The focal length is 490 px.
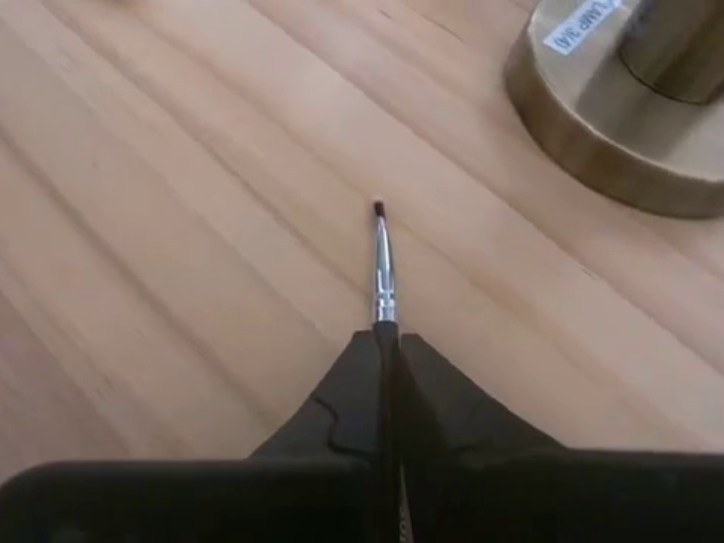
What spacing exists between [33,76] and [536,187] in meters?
0.119

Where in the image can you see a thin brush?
[382,264]

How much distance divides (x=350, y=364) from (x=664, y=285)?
7.9cm

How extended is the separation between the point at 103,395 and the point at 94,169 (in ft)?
0.154

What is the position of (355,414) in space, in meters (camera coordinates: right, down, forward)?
(-0.001, 0.020, 0.069)

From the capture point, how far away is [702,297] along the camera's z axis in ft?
0.387

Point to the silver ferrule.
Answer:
(386,314)

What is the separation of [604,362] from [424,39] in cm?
9.6

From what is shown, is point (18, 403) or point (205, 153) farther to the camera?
point (205, 153)

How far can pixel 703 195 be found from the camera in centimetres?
12.8

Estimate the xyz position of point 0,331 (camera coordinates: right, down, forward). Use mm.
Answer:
(-62, 10, 80)

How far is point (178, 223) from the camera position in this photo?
9.6 centimetres

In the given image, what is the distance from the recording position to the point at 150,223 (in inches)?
3.73

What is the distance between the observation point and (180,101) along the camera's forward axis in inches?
4.32

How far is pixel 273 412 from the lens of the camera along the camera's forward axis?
8.5cm

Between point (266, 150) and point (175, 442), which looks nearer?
point (175, 442)

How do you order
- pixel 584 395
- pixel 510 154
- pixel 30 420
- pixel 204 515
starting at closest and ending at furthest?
pixel 204 515, pixel 30 420, pixel 584 395, pixel 510 154

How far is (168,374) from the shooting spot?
0.083 m

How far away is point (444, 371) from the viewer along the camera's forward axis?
0.280ft
